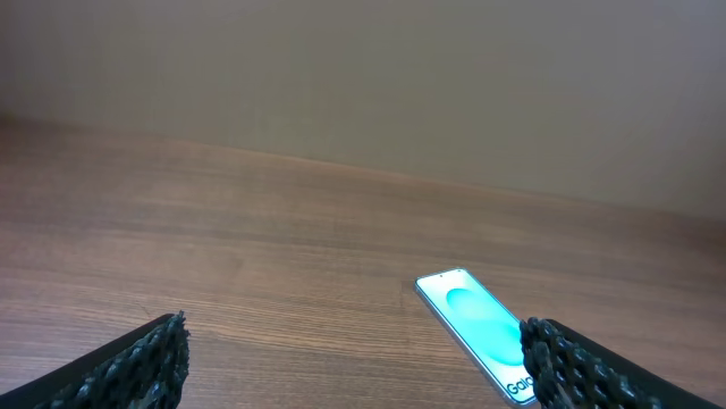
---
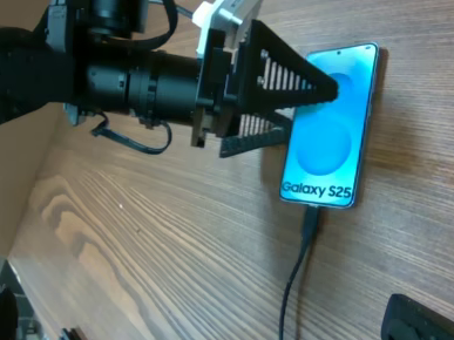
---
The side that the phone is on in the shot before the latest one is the right.
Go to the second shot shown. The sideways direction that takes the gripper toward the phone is right.
